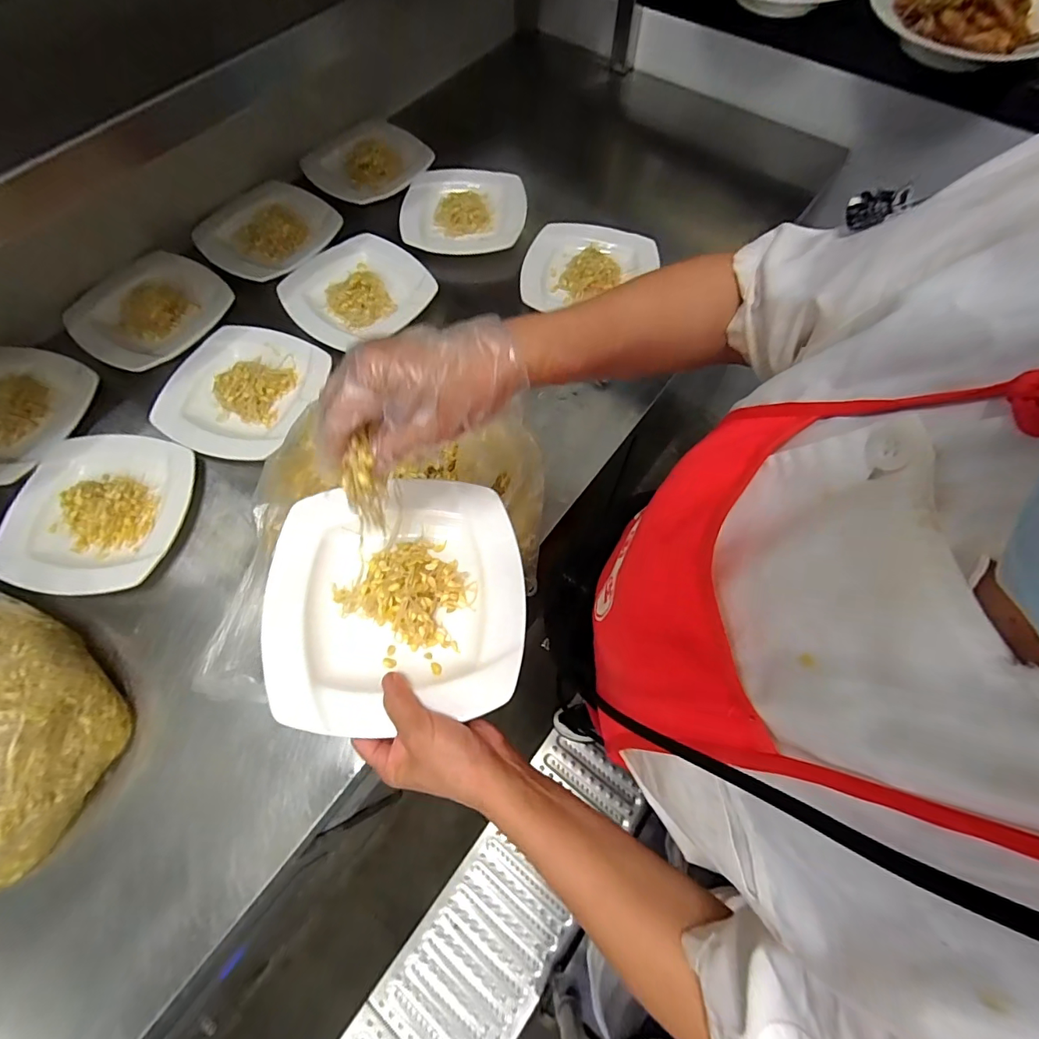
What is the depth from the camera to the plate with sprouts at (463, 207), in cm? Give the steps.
Edges: (399, 212), (527, 212)
Actual size parallel to the image plane ~ 20.8 cm
Size in pixels = 527 - 399 = 128 px
Focal length ~ 470 px
Depth = focal length * actual size / size in pixels = 470 * 20.8 / 128 = 76.4 cm
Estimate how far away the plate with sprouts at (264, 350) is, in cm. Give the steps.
Edges: (286, 333), (194, 452)
Actual size parallel to the image plane ~ 20.3 cm
Size in pixels = sqrt((286 - 194)**2 + (452 - 333)**2) = 150 px
Depth = focal length * actual size / size in pixels = 470 * 20.3 / 150 = 63.6 cm
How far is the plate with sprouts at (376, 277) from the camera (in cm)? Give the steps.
Edges: (300, 328), (415, 257)
Actual size parallel to the image plane ~ 20.7 cm
Size in pixels = sqrt((415 - 300)**2 + (328 - 257)**2) = 135 px
Depth = focal length * actual size / size in pixels = 470 * 20.7 / 135 = 72.1 cm
